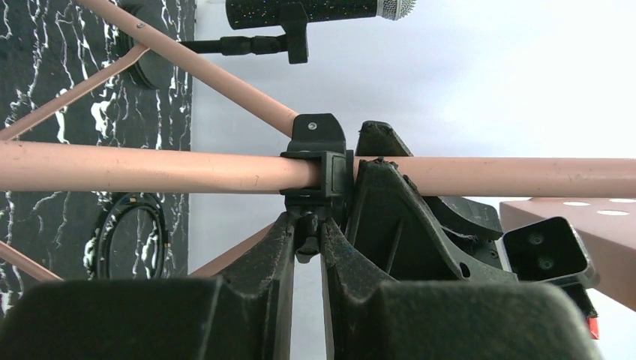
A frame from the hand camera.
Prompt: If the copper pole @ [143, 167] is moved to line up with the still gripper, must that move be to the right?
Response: yes

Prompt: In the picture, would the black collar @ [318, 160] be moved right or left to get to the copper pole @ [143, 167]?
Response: left

